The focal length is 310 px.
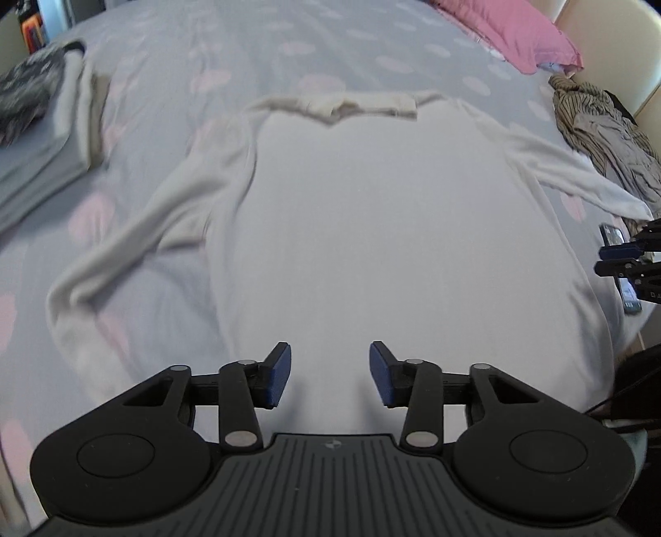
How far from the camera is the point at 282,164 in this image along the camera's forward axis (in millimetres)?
323

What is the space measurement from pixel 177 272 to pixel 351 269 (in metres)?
0.159

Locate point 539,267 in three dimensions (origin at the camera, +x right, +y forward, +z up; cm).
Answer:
(24.9, 31.4, 1.0)

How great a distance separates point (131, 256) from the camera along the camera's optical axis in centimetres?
24.1

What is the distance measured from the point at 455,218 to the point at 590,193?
36.1 cm

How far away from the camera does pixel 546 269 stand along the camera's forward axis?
1.032ft

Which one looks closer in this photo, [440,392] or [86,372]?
[440,392]

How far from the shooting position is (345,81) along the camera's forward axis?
0.416 m

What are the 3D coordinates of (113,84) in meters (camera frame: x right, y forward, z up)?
(-0.408, 0.376, 0.357)

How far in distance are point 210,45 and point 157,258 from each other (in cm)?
47.7

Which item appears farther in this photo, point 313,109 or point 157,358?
point 313,109

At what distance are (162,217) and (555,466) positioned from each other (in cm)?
30.5

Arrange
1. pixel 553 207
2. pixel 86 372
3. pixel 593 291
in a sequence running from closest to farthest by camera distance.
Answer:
pixel 86 372, pixel 593 291, pixel 553 207

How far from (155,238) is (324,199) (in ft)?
0.562

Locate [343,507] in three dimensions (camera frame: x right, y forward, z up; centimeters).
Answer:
(0.2, 4.3, -4.0)

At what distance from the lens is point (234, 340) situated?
237 millimetres

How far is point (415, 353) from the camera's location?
0.254 m

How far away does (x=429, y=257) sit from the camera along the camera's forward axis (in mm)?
296

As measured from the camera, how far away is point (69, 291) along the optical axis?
0.642ft

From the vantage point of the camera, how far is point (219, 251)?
266 mm

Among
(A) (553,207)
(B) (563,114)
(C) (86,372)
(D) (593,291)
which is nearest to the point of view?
(C) (86,372)

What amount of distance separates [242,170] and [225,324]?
170mm

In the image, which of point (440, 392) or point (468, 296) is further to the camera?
point (468, 296)
